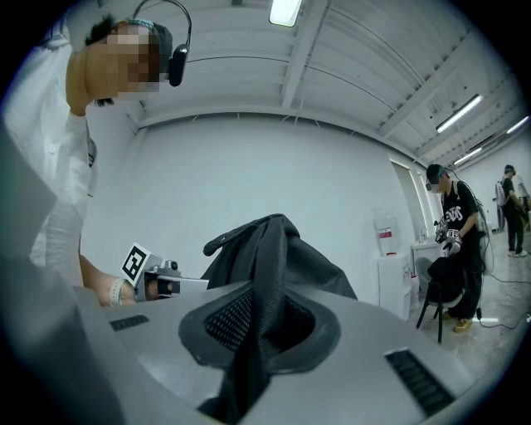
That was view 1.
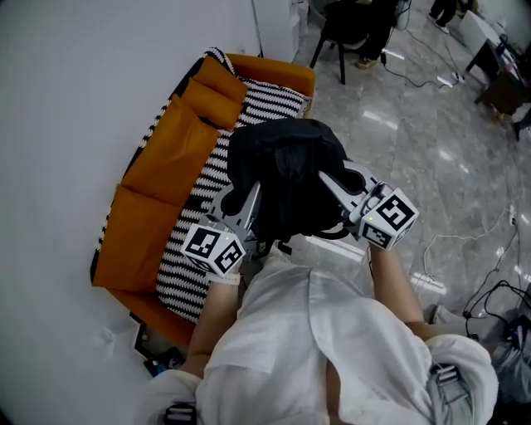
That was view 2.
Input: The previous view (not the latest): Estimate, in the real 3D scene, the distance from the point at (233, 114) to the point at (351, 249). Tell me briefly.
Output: The distance is about 2.036 metres.
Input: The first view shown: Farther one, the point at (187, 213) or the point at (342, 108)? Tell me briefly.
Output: The point at (342, 108) is deeper.
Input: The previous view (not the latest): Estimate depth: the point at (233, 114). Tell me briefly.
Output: Close to 1.314 metres.
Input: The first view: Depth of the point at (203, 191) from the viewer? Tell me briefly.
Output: Around 1.002 metres.
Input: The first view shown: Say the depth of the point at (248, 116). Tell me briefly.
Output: Somewhere near 1.339 metres.
